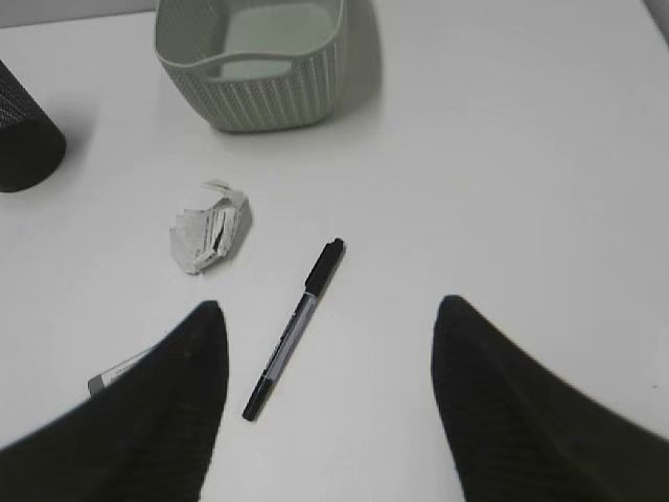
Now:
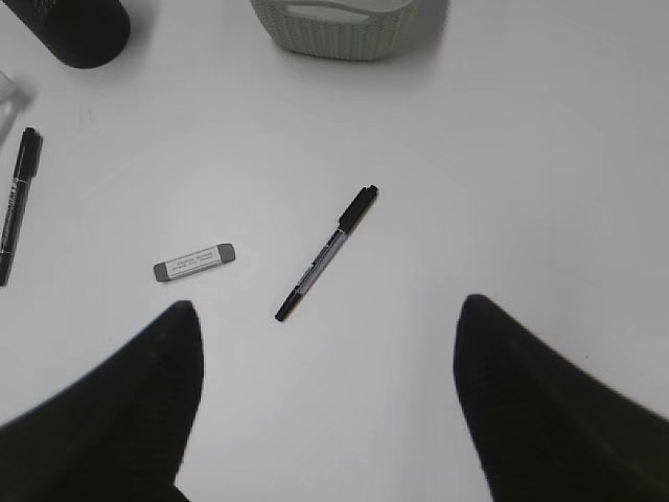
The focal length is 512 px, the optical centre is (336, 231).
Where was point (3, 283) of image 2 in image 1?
out of view
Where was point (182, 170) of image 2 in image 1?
[122, 270]
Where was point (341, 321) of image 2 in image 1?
[326, 405]
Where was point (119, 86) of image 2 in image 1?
[53, 201]
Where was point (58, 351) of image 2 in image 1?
out of view
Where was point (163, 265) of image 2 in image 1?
[99, 377]
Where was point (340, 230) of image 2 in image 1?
[308, 293]
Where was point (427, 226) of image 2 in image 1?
[407, 271]
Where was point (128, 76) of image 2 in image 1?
[62, 191]
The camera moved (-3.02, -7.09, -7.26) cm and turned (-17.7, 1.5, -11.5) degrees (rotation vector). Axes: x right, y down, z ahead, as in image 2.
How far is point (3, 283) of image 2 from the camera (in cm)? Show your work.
Match in image 1: out of view, so can't triangulate
Depth by eye ≈ 42.9 cm
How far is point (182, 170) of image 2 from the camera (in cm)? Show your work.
Match in image 1: (122, 270)
Lens distortion: small
Without the rotation = (122, 270) rotated by (17.7, -1.5, 11.5) degrees = (110, 62)
Parallax in y = 62 − 170 = -108 px
Pixels from centre = 62 − 231 = -169 px
Depth = (focal length × move down − pixels from centre × move ahead) ÷ parallax = (512 × (-7.09) − (-169) × (-7.26)) ÷ (-108) = (-3630.08 − 1226.94) ÷ (-108) = -4857.02 ÷ (-108) = 45.0 cm
